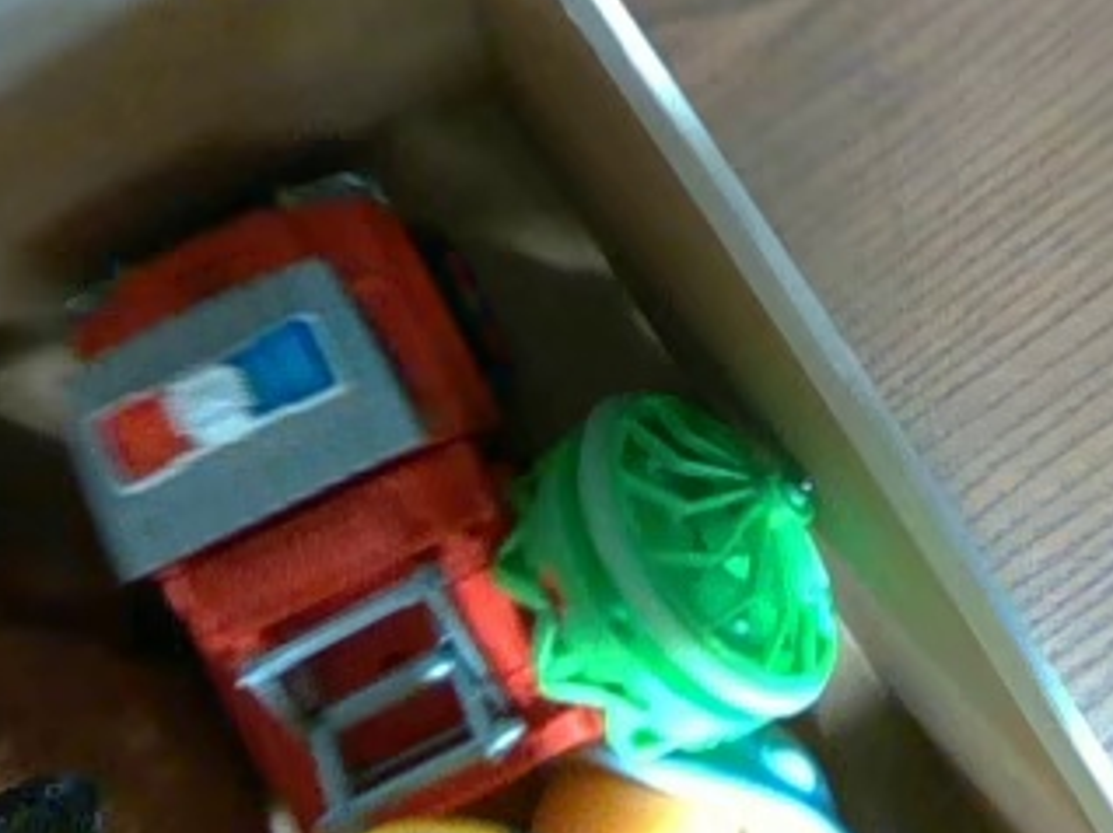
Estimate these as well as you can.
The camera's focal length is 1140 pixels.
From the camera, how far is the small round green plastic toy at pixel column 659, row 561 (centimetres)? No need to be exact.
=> 14
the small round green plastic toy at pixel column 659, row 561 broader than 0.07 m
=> No
